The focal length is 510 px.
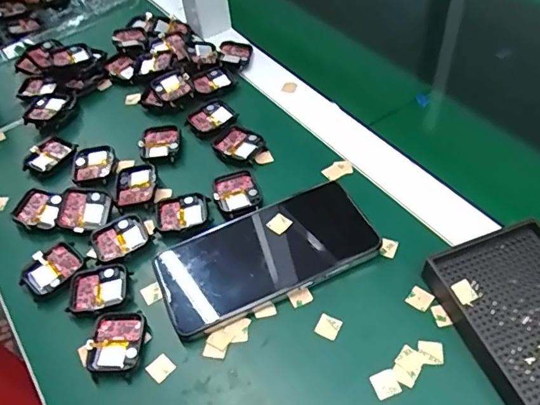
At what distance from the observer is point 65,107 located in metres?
0.519

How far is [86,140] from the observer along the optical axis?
530mm

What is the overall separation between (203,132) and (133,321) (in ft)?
0.658

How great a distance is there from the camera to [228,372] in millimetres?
341

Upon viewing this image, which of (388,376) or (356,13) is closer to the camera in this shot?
(388,376)

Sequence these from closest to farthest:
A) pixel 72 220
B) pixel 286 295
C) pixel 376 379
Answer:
pixel 376 379 < pixel 286 295 < pixel 72 220

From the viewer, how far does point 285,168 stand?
45.3 centimetres

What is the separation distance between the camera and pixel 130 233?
16.35 inches

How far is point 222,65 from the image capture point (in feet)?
1.809

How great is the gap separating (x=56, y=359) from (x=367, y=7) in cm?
173.2

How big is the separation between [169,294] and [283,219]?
104 mm

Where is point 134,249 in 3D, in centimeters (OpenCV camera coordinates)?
(-10.8, 3.7, 40.5)

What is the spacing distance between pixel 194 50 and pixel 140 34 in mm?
73

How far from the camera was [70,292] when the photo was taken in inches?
15.15

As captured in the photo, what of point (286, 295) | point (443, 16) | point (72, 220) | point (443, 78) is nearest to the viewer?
point (286, 295)

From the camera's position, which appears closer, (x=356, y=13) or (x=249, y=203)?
(x=249, y=203)

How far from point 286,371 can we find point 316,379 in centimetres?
2.1

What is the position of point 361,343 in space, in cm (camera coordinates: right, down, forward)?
(6.2, 9.6, 34.4)

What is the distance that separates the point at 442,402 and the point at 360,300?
3.36 inches

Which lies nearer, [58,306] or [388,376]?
[388,376]

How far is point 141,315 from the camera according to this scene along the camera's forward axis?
36.3 cm

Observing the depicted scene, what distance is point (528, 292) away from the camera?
34.1 centimetres

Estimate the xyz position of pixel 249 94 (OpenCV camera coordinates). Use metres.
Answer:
(-0.021, -0.112, 0.527)
